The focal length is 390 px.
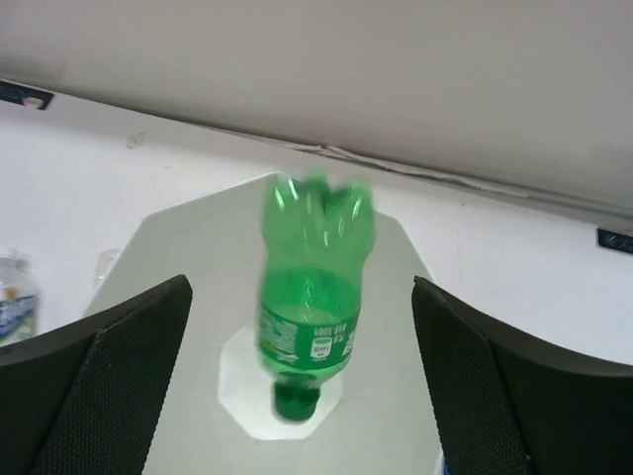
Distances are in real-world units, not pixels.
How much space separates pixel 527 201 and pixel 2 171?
783 mm

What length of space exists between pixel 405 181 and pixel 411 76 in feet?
0.577

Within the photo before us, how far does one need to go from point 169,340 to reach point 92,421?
0.147 feet

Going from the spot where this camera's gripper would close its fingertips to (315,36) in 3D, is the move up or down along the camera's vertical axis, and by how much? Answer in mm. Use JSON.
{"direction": "up", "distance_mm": 244}

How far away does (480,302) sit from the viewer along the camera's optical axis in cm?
52.9

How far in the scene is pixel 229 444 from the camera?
1.459 feet

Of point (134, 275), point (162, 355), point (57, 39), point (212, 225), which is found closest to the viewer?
point (162, 355)

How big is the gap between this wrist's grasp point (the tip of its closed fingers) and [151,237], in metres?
0.131

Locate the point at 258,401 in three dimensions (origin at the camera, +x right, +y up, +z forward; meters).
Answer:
(-0.070, -0.188, 0.461)

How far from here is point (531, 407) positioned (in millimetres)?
68

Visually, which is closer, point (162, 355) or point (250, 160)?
point (162, 355)

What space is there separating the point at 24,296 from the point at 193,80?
345mm

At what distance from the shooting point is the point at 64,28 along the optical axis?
0.481 meters

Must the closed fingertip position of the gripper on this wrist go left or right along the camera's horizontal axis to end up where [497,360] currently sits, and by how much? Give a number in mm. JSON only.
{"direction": "right", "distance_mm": 44}

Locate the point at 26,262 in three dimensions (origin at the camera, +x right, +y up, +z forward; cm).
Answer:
(-38.4, -2.6, 50.6)

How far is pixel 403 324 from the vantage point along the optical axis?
291 mm

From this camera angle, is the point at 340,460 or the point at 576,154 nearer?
the point at 340,460

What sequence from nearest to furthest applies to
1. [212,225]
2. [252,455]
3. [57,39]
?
[212,225]
[252,455]
[57,39]

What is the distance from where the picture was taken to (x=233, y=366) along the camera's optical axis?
1.557 feet

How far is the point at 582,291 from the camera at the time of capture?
21.40 inches

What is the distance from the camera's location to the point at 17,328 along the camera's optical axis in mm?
439

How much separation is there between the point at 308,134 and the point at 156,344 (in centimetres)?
51.5

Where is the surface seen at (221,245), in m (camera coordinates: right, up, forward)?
(-0.070, -0.002, 0.283)

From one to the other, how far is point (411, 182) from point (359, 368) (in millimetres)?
287

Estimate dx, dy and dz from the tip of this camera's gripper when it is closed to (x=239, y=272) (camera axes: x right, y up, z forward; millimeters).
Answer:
(-59, -8, 180)

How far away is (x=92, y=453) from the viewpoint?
0.087 m

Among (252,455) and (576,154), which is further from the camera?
(576,154)
